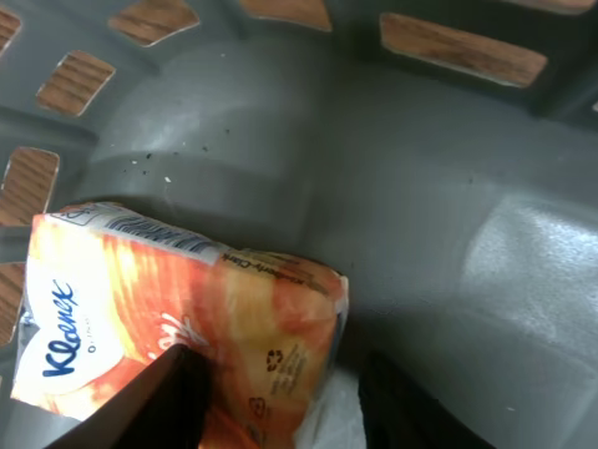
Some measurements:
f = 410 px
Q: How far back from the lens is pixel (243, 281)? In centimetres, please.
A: 7.9
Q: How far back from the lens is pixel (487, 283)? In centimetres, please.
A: 8.9
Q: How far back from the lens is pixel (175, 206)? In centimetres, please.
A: 10.8
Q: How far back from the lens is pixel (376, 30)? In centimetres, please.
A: 8.3
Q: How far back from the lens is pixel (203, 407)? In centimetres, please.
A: 8.5
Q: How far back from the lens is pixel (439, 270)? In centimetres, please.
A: 9.2
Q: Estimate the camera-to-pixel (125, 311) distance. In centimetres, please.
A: 8.7
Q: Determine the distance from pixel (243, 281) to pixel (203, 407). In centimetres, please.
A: 3.0
